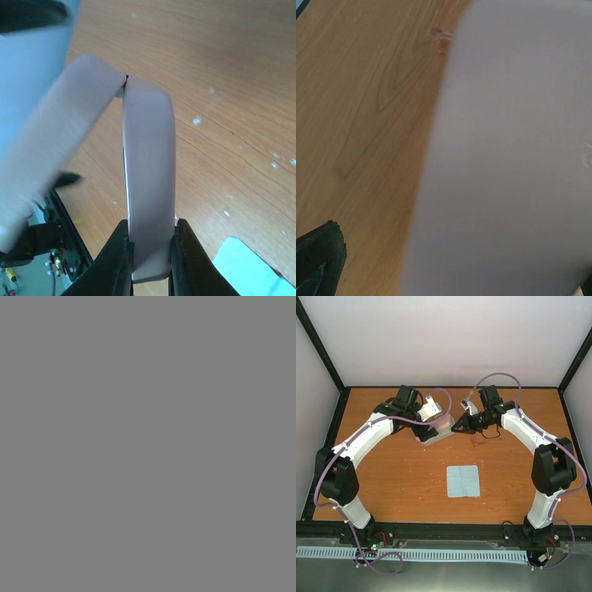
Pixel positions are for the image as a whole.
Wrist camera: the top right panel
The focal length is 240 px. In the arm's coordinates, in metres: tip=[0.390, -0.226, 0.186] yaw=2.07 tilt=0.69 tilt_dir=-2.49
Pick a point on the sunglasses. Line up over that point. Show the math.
Sunglasses: pixel (440, 35)
Spot straight below the gripper: (478, 220)
Gap right in the image: about -0.042 m
Gap up in the image: about 0.232 m
Image right, in the arm's axes = (cos(yaw), sin(yaw)) = (cos(2.07), sin(2.07)) = (-0.479, 0.878)
Image up, in the arm's axes = (-sin(yaw), cos(yaw)) = (-0.878, -0.479)
Move = gap right * image right + gap up * image up = -0.042 * (-0.479, 0.878) + 0.232 * (-0.878, -0.479) = (-0.184, -0.148) m
Goal = tip + move = (0.390, -0.226) + (-0.184, -0.148) = (0.206, -0.374) m
Length of the move = sqrt((-0.184)^2 + (-0.148)^2) = 0.236 m
Lined up to begin with (within 0.02 m)? 0.236 >= 0.02, so no
